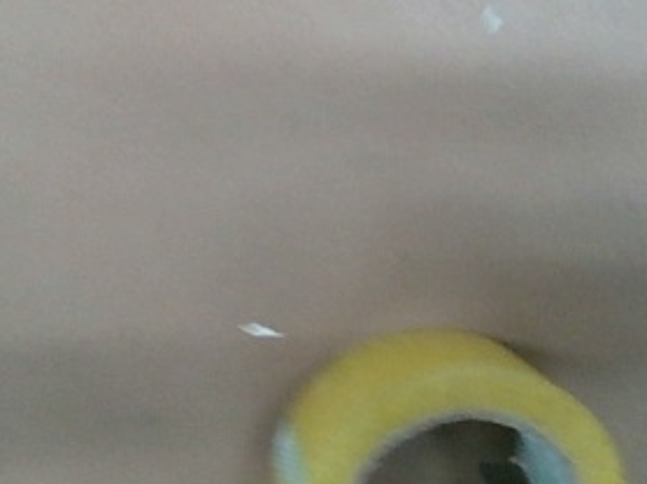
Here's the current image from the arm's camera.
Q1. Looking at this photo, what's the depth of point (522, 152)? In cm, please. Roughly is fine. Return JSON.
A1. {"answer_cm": 33}

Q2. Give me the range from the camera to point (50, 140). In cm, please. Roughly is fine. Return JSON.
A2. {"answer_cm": 30}

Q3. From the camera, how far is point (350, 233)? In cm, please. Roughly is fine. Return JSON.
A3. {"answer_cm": 33}

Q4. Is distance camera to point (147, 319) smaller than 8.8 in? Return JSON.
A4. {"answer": false}

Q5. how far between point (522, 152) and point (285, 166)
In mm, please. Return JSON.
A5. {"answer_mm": 87}

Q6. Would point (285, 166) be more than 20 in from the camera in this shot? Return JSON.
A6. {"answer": false}

